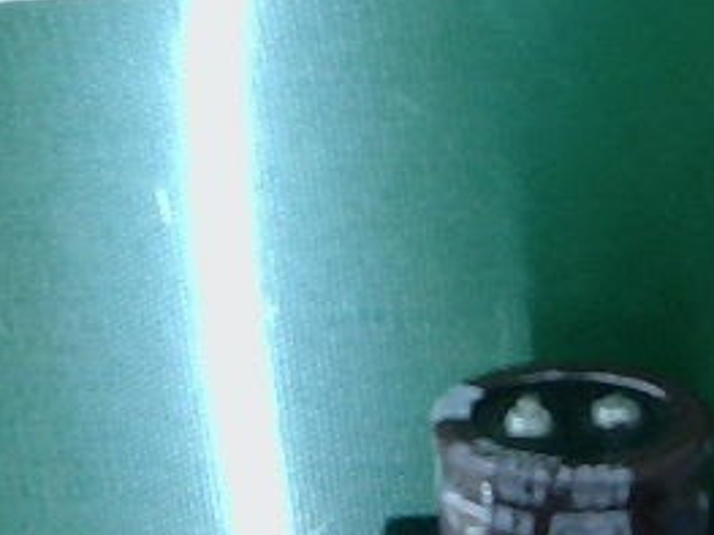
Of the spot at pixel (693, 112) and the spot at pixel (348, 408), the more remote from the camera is the spot at pixel (348, 408).
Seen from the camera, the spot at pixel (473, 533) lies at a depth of 13.6 cm.
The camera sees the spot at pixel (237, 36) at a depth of 15.5 cm.
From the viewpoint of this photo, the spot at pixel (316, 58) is 15.3 cm away.
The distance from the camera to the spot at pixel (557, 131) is 14.7 cm.
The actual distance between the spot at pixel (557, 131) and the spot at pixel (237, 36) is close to 4.1 cm.
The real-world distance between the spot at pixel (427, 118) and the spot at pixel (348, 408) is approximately 4.1 cm.
